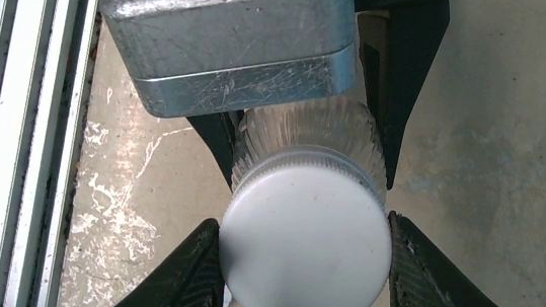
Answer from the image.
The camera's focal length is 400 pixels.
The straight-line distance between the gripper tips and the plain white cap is 9 mm.
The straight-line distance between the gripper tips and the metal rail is 294 mm.
